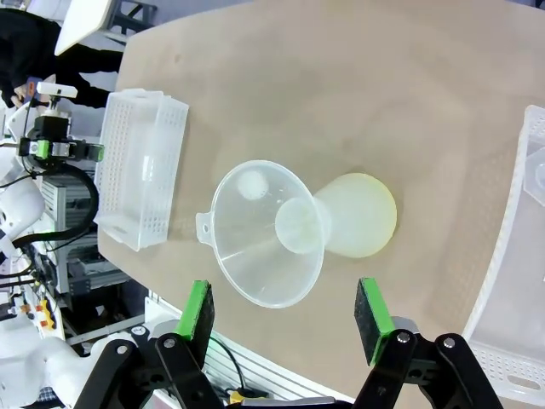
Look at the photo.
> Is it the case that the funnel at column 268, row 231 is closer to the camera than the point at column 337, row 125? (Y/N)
Y.
